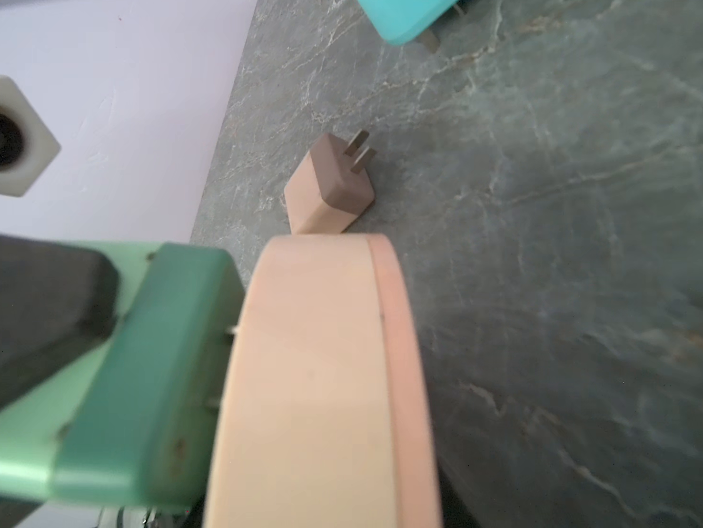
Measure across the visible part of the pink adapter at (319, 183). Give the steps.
Actual size ≈ 4.4 cm
Edges: (287, 183), (371, 183)
Size in pixels = 371 − 287 = 84 px
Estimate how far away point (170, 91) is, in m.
0.406
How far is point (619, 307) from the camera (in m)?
0.083
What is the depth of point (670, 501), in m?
0.071
